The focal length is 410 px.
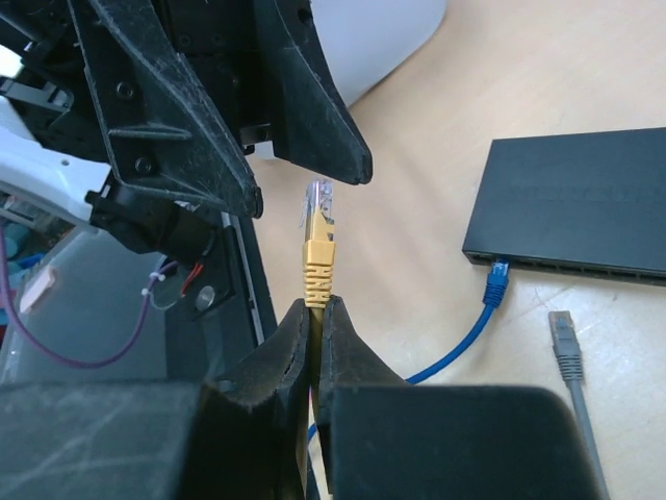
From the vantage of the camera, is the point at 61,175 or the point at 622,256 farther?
the point at 61,175

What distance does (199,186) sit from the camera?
0.16 m

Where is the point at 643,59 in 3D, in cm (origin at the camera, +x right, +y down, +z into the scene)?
(23.4, -14.6, 30.8)

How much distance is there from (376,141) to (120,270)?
452 millimetres

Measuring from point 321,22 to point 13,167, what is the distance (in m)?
0.31

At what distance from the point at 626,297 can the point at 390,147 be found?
0.822 ft

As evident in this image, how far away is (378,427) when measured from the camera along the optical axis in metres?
0.03

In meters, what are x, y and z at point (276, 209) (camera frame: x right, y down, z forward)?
(-0.069, -0.051, 0.486)

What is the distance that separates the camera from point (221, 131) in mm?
139

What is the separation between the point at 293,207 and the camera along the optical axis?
0.47m

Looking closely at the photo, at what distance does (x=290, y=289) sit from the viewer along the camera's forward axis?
16.40 inches

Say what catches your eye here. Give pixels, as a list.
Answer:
- grey cable (567, 349)

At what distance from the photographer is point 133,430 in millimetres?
32

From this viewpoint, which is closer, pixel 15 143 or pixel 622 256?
pixel 622 256

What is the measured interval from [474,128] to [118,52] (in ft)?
0.99

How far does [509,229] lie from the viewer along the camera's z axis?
11.28 inches

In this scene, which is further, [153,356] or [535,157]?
[153,356]

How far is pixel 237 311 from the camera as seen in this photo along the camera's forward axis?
44.5 cm
